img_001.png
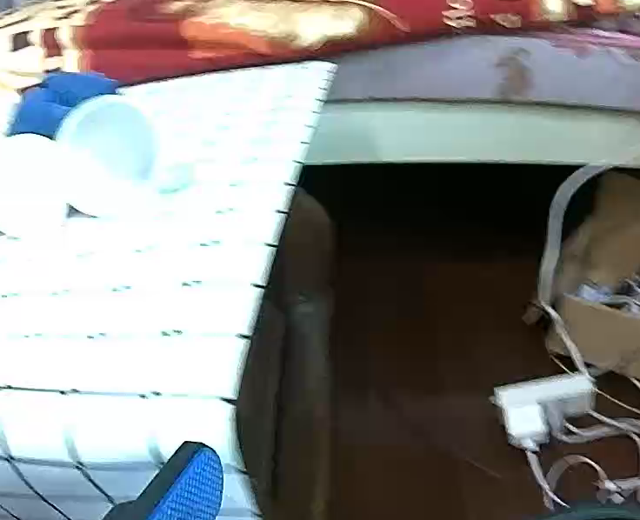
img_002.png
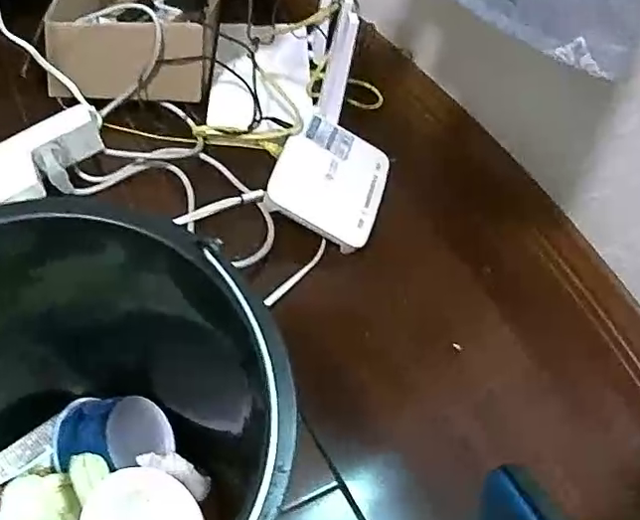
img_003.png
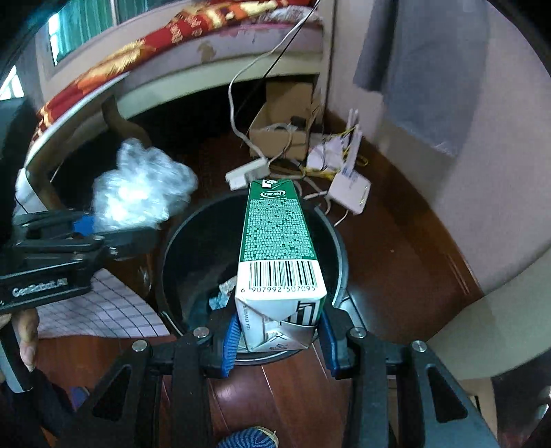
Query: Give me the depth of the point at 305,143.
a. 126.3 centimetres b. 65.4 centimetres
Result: b. 65.4 centimetres
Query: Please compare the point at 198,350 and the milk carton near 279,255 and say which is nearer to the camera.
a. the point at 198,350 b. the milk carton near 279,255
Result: a. the point at 198,350
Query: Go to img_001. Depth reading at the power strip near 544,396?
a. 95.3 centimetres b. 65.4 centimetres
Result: b. 65.4 centimetres
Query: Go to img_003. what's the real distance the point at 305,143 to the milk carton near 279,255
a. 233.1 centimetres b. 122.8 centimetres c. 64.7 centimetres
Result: c. 64.7 centimetres
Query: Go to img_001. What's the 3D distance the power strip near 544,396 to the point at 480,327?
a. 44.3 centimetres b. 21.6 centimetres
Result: b. 21.6 centimetres
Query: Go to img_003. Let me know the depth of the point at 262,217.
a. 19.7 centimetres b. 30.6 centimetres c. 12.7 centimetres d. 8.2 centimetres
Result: c. 12.7 centimetres
